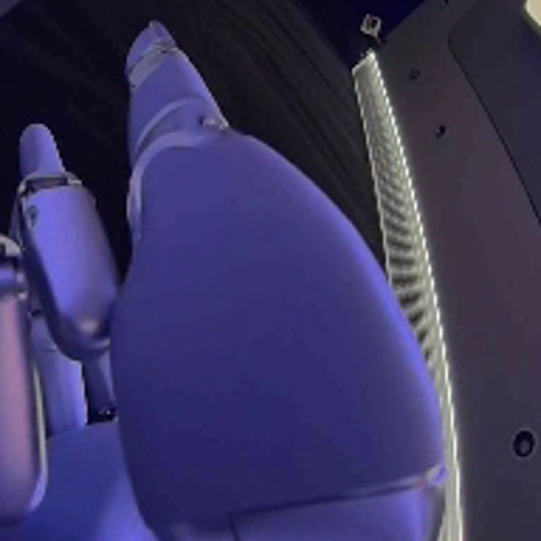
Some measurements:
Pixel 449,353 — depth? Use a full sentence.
The range from the camera to pixel 449,353 is 60.5 in.
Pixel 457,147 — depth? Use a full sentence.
The range from the camera to pixel 457,147 is 77.9 in.
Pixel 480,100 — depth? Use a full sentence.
The range from the camera to pixel 480,100 is 79.4 in.
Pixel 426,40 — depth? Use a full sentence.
The range from the camera to pixel 426,40 is 97.9 in.
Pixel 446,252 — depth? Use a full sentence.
The range from the camera to pixel 446,252 is 69.5 in.
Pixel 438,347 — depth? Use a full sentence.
The range from the camera to pixel 438,347 is 61.3 in.
